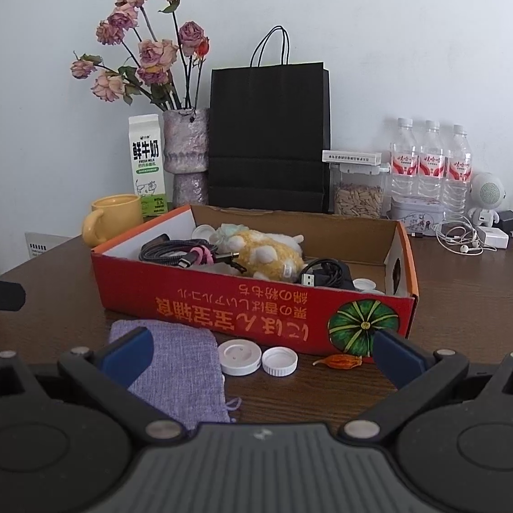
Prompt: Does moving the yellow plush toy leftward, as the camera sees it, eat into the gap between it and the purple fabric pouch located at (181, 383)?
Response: yes

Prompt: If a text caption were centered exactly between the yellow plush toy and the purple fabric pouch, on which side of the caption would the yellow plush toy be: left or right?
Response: right

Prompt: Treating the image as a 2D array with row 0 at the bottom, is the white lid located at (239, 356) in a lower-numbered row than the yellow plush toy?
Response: yes

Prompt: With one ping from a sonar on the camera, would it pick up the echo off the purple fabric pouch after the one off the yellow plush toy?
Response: no

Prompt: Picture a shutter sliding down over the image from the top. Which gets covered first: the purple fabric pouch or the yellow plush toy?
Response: the yellow plush toy

